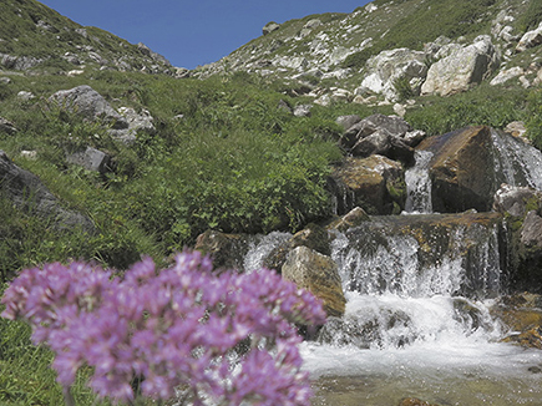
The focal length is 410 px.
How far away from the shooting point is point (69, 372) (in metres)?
1.55

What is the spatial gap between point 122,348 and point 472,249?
9.64 meters

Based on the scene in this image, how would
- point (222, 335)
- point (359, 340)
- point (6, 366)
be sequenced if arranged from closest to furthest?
point (222, 335) → point (6, 366) → point (359, 340)

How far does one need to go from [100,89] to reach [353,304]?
1379 cm

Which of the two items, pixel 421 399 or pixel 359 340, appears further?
pixel 359 340

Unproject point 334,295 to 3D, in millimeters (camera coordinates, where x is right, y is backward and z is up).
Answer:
(1300, -8342, -1887)

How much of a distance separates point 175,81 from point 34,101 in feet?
22.2

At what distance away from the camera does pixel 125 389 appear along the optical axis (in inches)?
61.3

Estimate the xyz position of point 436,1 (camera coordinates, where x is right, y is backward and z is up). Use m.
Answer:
(21.25, -52.09, 25.76)

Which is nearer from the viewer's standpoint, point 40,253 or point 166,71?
point 40,253

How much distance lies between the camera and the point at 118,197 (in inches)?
387

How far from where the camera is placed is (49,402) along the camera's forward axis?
399 centimetres

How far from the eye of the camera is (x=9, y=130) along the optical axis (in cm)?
1142

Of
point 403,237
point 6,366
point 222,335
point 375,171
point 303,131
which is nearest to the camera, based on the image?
point 222,335

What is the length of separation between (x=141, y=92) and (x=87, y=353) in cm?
1717

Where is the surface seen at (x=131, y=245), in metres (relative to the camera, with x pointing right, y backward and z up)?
(-2.58, -7.78, -0.80)

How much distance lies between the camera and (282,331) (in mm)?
1990

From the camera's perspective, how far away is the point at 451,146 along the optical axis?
13602mm

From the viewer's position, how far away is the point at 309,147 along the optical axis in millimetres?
13247

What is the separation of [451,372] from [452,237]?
4326 mm

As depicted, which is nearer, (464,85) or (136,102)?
(136,102)

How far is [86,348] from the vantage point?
5.11ft

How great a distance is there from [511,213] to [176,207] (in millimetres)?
8649
